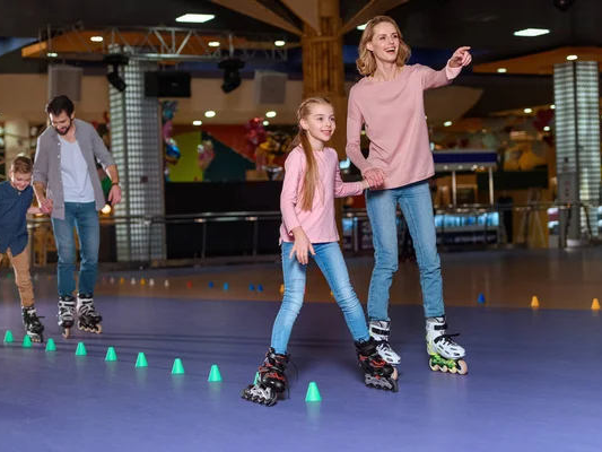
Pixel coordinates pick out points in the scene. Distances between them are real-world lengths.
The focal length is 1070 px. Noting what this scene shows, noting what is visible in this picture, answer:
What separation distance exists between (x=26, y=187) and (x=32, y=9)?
8609 mm

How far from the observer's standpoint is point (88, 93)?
21.6m

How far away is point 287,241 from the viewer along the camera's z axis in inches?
173

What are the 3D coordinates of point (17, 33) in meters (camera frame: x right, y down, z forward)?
(-4.34, -2.95, 16.33)

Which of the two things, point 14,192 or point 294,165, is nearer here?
point 294,165

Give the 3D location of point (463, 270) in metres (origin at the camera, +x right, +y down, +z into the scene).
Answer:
(1.92, 0.53, 12.60)

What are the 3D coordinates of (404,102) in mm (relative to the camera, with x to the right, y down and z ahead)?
(455, -541, 4674)

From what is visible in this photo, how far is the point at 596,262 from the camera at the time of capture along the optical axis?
13506mm

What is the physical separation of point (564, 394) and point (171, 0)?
36.7 feet

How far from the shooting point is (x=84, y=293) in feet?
22.9

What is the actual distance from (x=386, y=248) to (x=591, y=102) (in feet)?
55.0

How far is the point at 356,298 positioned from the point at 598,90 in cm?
1742

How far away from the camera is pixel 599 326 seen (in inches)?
248

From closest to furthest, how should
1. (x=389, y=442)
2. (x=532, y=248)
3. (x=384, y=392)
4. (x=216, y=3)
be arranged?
(x=389, y=442) < (x=384, y=392) < (x=216, y=3) < (x=532, y=248)

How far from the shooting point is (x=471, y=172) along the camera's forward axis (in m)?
26.0

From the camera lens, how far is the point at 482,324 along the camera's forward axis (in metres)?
6.55

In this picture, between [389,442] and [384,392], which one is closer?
[389,442]

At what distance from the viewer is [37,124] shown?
23.7 metres

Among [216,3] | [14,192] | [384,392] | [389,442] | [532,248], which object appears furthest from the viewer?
[532,248]

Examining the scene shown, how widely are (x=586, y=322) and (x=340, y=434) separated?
135 inches

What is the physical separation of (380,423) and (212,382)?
4.04 feet

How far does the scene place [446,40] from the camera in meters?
17.3
